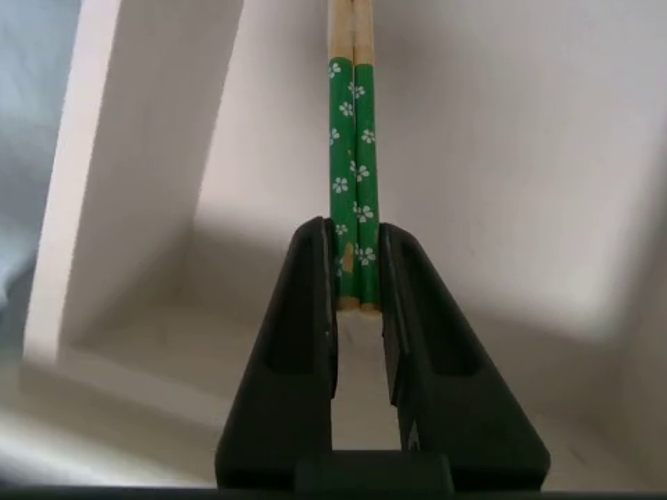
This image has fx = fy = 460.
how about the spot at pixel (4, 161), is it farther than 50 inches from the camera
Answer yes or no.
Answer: No
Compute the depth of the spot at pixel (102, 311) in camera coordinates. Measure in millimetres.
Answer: Roughly 227 millimetres
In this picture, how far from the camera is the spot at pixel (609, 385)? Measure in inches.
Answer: Roughly 12.1 inches
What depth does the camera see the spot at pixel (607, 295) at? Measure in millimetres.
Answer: Roughly 307 millimetres
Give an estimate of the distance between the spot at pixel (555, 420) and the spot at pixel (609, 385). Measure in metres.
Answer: Roughly 0.042 metres
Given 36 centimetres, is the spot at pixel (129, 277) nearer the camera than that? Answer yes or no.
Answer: Yes
